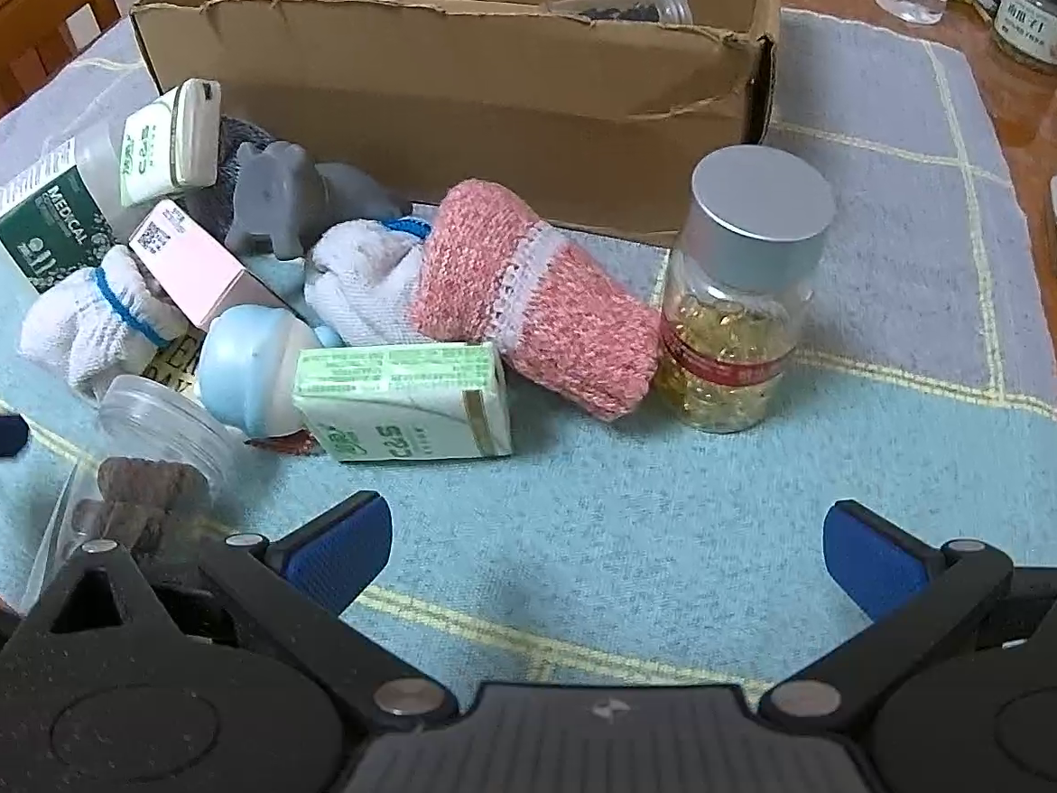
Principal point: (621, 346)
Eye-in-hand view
> Hey, could you tell me where the pink knitted sock sits relative to the gripper camera? Give me x, y, z in mm, with the axes defined as x right, y down, z forward.
(-31, -20, 198)
